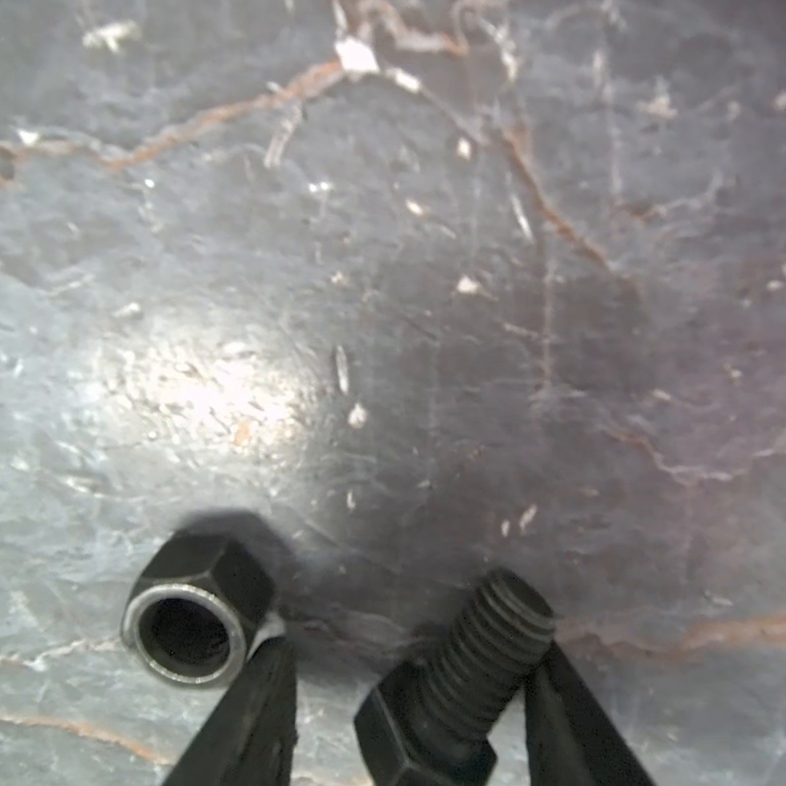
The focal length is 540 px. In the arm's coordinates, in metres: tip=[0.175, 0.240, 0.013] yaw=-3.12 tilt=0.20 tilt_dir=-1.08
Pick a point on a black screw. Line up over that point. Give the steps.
Black screw: at (425, 720)
Going straight down, the gripper lands at: (404, 676)
Gap right in the picture ≈ 0.004 m
Gap up in the picture ≈ -0.001 m
Picture right, in the arm's axes = (cos(yaw), sin(yaw)) = (cos(-3.12), sin(-3.12)) = (-1.000, -0.022)
Picture up, in the arm's axes = (-sin(yaw), cos(yaw)) = (0.022, -1.000)
Move = gap right * picture right + gap up * picture up = 0.004 * (-1.000, -0.022) + (-0.001) * (0.022, -1.000) = (-0.004, 0.001) m
Goal = tip + move = (0.175, 0.240) + (-0.004, 0.001) = (0.171, 0.241) m
Length of the move = sqrt((-0.004)^2 + 0.001^2) = 0.004 m
Lined up already (within 0.02 m)? 0.004 < 0.02, so yes
